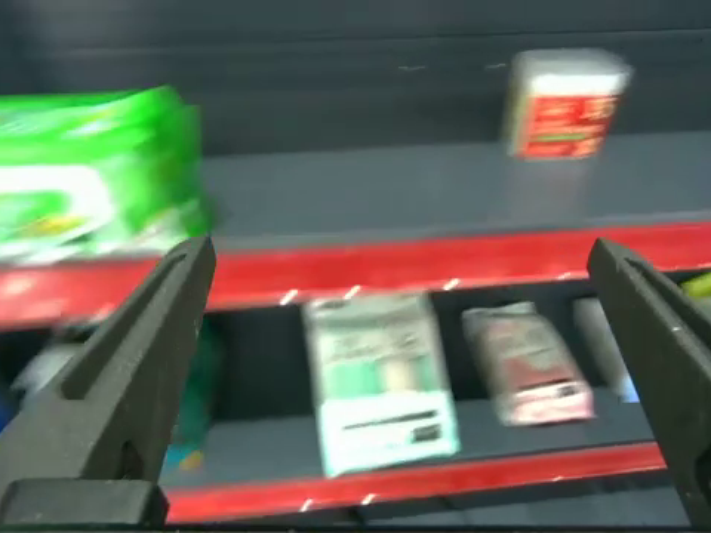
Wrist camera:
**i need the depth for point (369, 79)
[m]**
0.616 m

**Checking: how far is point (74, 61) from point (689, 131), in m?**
0.693 m

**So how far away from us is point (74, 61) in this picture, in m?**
0.595 m

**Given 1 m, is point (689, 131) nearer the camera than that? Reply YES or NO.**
YES

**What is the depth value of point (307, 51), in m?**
0.595 m

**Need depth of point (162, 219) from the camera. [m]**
0.348 m

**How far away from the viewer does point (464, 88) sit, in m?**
0.599 m

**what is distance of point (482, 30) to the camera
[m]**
0.590 m

